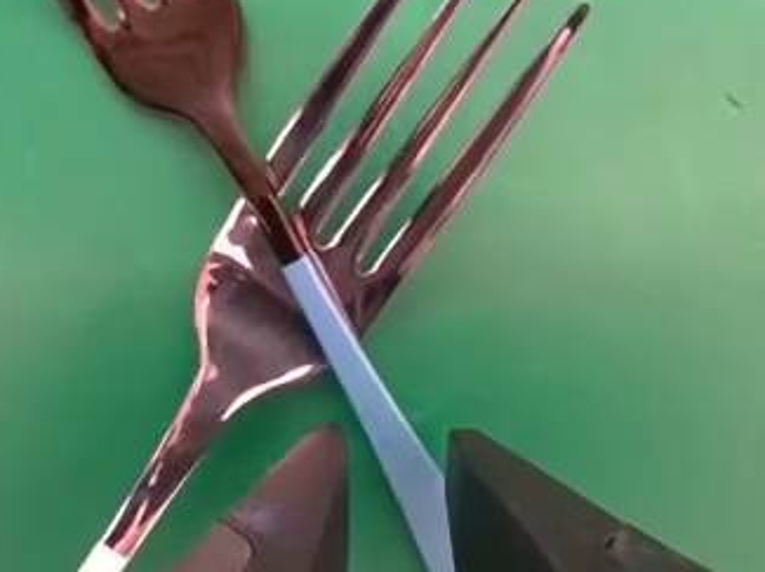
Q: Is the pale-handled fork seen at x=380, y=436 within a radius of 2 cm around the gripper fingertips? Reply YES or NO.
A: YES
